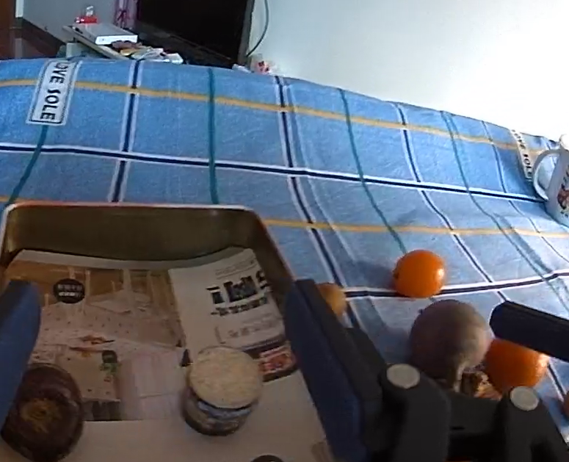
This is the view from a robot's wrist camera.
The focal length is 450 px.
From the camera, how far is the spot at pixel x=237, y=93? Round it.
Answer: The depth is 45cm.
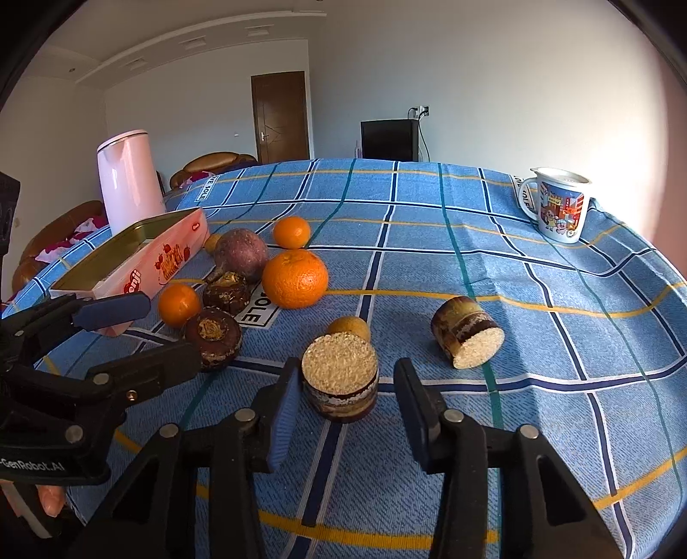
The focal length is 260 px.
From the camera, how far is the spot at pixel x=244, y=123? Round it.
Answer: The depth is 332cm.
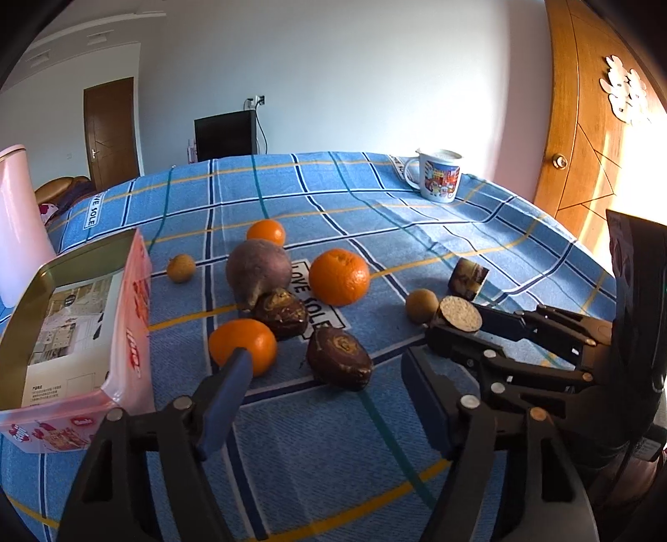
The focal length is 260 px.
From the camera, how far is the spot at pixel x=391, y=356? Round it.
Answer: The depth is 16cm.
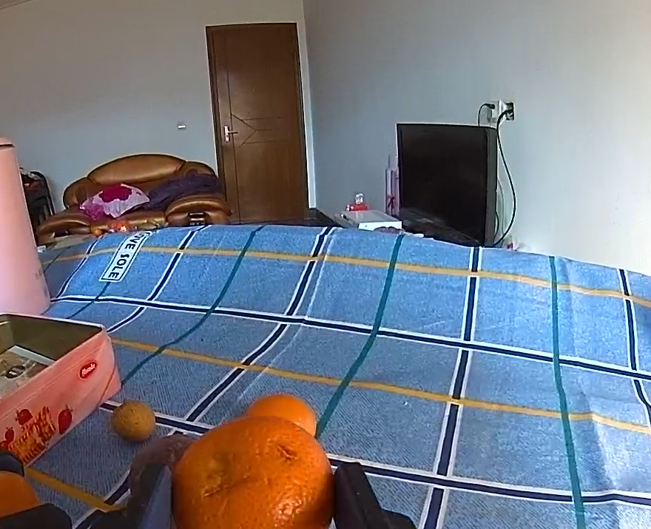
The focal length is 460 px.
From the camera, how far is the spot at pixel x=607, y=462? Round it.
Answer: The depth is 21cm.
